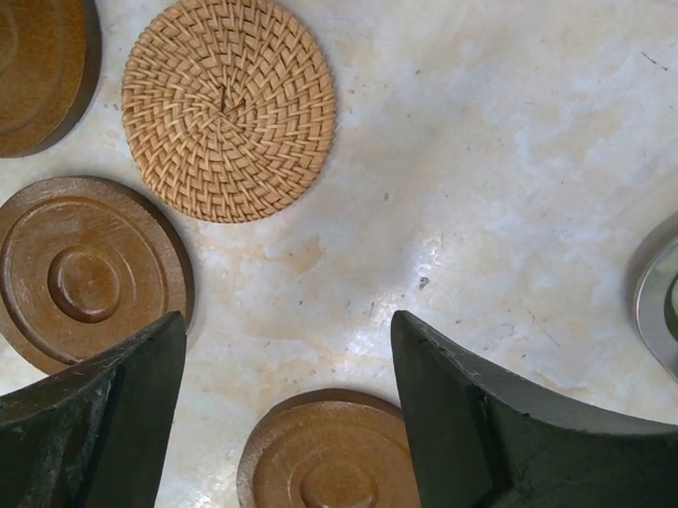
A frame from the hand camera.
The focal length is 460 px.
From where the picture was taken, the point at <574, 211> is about 209mm away.
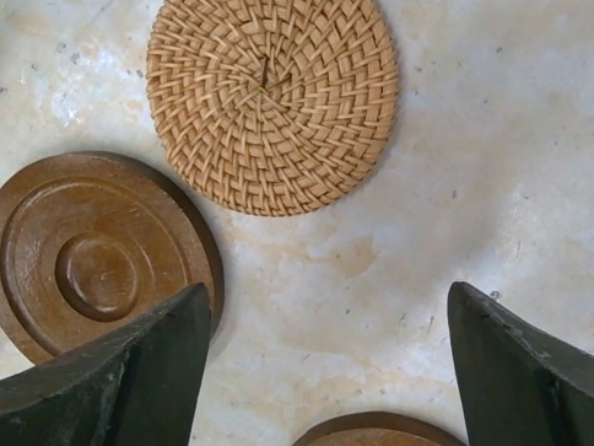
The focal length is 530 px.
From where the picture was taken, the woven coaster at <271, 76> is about 197mm away.
